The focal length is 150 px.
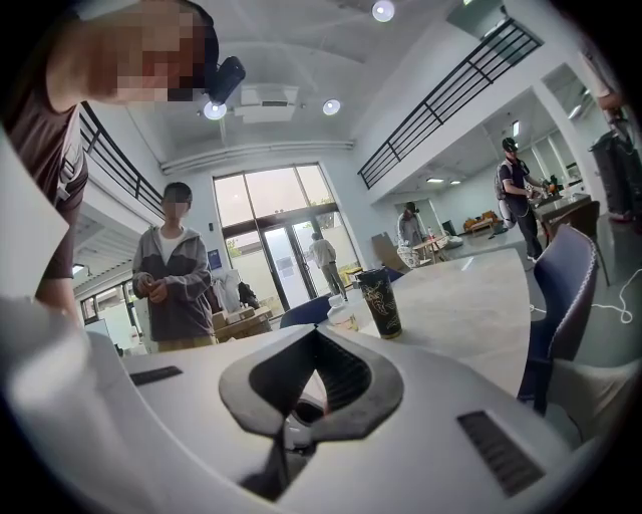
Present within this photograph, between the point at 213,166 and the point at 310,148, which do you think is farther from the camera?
the point at 310,148

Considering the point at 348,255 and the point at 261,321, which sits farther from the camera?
the point at 348,255

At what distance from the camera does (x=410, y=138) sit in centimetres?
301.6

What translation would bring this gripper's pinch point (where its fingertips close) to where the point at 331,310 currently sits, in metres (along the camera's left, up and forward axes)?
(-0.040, -0.118, 0.335)

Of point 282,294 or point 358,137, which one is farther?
point 358,137

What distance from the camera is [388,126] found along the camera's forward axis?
338.2cm

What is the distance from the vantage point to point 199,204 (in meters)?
3.227

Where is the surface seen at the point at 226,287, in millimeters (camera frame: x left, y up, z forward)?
(2025, -724, 2924)

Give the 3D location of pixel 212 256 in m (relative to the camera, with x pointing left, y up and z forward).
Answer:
(2.550, -0.060, 3.141)

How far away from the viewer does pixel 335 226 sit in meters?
4.597

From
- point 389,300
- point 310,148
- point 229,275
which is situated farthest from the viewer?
point 310,148

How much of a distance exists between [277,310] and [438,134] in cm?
570.5

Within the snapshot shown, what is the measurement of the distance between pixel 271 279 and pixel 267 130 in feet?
14.852

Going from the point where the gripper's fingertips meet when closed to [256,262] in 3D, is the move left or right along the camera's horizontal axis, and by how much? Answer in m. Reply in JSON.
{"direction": "left", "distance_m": 1.653}

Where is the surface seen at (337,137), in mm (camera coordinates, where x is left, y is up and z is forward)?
(-634, 4329, 4795)

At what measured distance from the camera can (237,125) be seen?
319.6cm

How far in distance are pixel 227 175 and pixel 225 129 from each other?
4.397 ft

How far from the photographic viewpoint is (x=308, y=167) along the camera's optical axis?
4.737 m

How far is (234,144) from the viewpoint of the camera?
345.9 cm

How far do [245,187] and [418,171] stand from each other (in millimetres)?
4826

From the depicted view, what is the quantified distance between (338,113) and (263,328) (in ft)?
20.673

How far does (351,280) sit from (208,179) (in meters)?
4.965

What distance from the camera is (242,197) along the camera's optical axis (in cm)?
386.2

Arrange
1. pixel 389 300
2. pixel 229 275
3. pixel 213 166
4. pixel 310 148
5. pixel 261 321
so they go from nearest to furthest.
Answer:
1. pixel 389 300
2. pixel 261 321
3. pixel 229 275
4. pixel 213 166
5. pixel 310 148

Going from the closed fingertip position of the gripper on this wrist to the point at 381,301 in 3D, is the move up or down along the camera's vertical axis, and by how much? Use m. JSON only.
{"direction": "down", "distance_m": 0.062}

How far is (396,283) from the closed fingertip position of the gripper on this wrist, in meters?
0.843

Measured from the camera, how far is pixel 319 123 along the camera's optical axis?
4.253m
